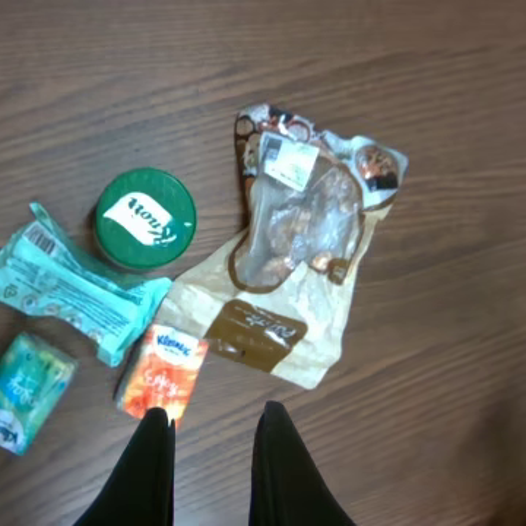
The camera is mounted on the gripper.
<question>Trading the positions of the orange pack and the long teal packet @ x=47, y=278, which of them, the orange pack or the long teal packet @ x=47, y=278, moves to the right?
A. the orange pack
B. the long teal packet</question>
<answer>B</answer>
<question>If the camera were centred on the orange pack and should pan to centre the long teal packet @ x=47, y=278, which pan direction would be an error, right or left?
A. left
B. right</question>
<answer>B</answer>
